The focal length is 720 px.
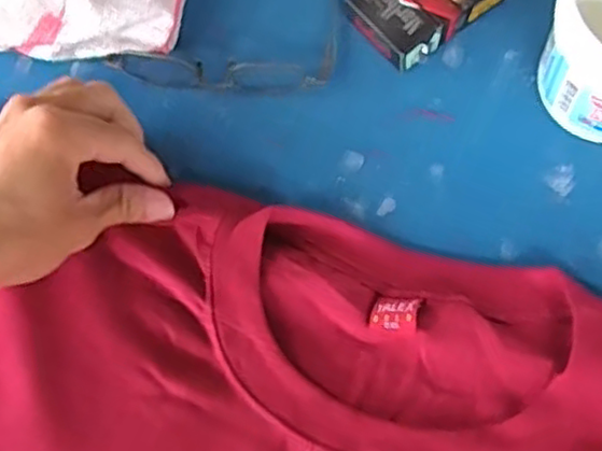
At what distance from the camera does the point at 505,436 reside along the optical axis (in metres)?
0.340

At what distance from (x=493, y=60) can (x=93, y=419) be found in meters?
0.305

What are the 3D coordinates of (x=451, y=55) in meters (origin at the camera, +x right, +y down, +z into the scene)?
(0.089, -0.098, 0.441)

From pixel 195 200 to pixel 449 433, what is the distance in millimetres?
181

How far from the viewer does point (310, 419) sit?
0.348 metres

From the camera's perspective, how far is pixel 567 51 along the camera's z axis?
376mm

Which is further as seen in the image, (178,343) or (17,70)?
(17,70)

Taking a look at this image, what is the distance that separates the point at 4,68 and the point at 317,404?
0.267m

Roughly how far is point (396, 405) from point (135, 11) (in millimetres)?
257

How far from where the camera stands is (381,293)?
37.5 centimetres

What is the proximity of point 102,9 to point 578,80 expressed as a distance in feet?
0.833

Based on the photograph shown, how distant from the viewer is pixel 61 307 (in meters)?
0.372

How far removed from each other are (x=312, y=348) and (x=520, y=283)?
11.5 centimetres

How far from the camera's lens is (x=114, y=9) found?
0.412 m

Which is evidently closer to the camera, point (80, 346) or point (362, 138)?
point (80, 346)

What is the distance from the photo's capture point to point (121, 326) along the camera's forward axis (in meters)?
0.369

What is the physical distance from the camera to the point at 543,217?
0.397 meters

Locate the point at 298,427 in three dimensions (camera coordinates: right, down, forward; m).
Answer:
(-0.001, 0.101, 0.346)

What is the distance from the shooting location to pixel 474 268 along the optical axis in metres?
0.382

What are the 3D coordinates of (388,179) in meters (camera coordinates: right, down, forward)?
(0.049, -0.024, 0.409)
